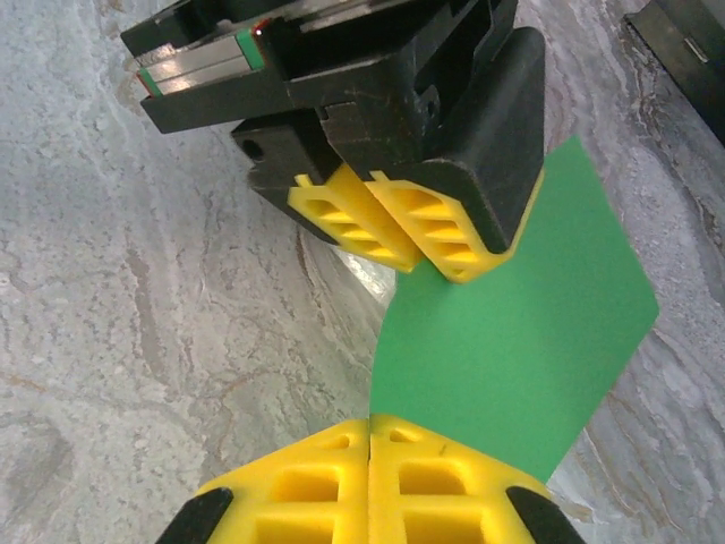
the spot at (148, 296) ↔ the spot at (316, 347) distance (cm) = 6
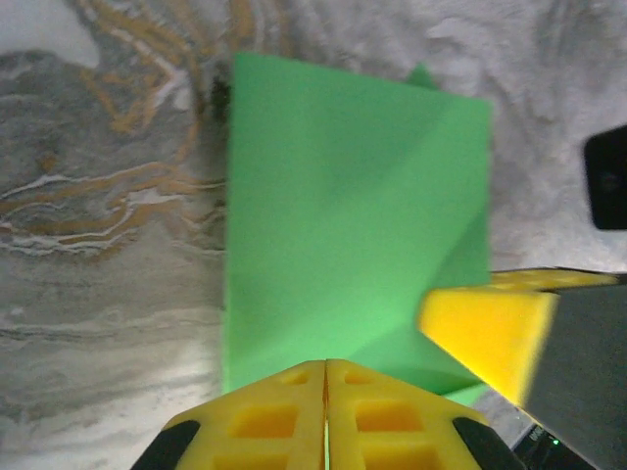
the spot at (455, 195) ↔ the spot at (54, 148) distance (cm) = 11
